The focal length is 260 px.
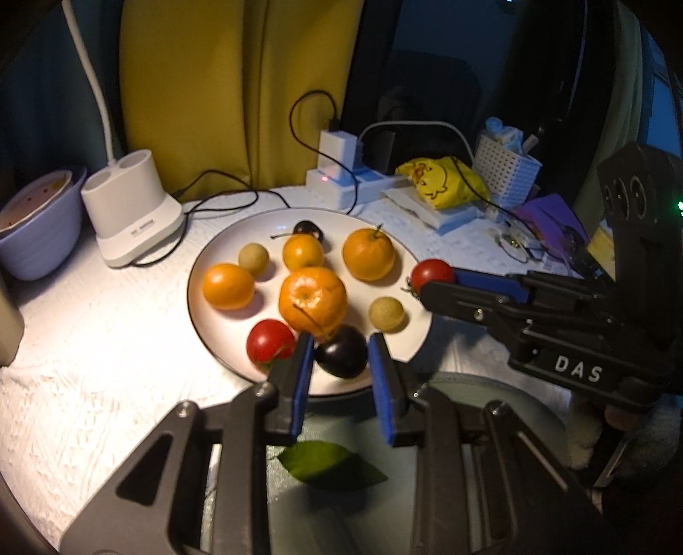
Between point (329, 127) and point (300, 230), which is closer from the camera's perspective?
point (300, 230)

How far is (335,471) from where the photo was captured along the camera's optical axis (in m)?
0.112

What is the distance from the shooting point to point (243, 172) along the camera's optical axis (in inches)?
12.01

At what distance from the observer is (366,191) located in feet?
1.046

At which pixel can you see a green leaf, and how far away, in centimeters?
(331, 469), 11.2 centimeters

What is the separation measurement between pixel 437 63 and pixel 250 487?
575 mm

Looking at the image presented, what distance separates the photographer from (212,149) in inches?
10.09

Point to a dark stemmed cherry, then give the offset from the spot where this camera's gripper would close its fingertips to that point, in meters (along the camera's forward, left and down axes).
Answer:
(341, 356), offset (-0.017, -0.001, 0.001)

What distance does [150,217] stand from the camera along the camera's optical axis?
218 mm

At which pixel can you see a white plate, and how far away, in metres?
(230,238), 0.204 metres

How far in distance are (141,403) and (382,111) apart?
477mm

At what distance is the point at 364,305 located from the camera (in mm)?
200

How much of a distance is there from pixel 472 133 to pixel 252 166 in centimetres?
49.6

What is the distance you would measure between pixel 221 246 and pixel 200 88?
0.174 m

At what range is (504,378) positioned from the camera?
0.170m

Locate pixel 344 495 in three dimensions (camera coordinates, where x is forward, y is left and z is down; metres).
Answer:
(0.103, -0.003, 0.117)

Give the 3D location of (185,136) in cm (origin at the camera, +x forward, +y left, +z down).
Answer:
(22.4, 17.2, -15.6)

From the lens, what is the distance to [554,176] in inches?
17.21

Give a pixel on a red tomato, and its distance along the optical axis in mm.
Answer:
(270, 346), 136 mm

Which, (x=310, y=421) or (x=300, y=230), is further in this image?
(x=300, y=230)

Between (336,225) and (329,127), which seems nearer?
(336,225)

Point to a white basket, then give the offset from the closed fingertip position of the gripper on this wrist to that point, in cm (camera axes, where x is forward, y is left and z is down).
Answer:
[507,170], offset (20.7, -27.5, -20.7)

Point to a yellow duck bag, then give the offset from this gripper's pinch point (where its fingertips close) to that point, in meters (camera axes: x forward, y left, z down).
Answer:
(444,183), offset (0.165, -0.131, -0.151)
